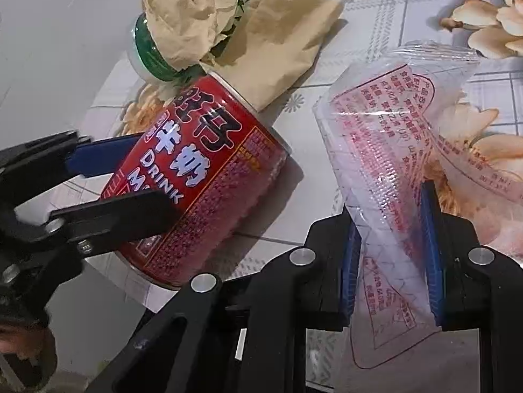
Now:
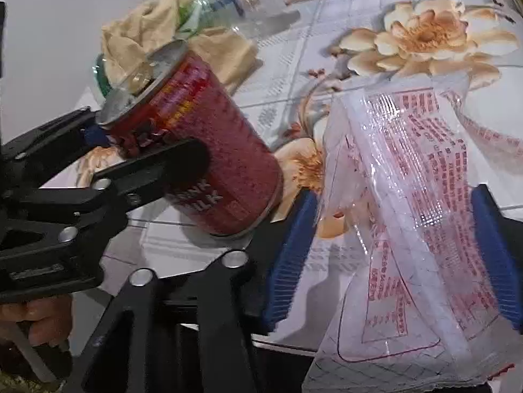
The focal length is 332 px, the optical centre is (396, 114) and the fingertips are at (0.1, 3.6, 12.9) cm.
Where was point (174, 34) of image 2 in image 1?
out of view
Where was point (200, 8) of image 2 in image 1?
out of view
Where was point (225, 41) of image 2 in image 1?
[302, 0]
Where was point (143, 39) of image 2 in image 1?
out of view
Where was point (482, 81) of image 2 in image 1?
out of view
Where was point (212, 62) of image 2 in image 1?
[285, 24]
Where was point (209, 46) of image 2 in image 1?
[281, 5]
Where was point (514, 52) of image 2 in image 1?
out of view
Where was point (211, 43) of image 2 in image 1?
[284, 2]
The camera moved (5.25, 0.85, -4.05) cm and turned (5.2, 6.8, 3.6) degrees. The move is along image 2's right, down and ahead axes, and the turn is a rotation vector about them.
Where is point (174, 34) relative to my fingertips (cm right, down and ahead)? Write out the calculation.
In image 1: out of view, so can't triangulate
Estimated depth: about 23.3 cm
Right of the camera: about -19.1 cm
Down from the camera: about -6.8 cm
From the fingertips = (right, down, depth) - fingertips = (-19.1, -6.8, 23.3) - (0.1, 3.6, 12.9) = (-19.2, -10.4, 10.4) cm
Between the fingers? no
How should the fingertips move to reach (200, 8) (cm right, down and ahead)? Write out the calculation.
In image 1: out of view, so can't triangulate
Estimated depth: about 23.8 cm
Right of the camera: about -16.8 cm
Down from the camera: about -9.0 cm
From the fingertips = (right, down, depth) - fingertips = (-16.8, -9.0, 23.8) - (0.1, 3.6, 12.9) = (-16.9, -12.6, 10.9) cm
Between the fingers? no
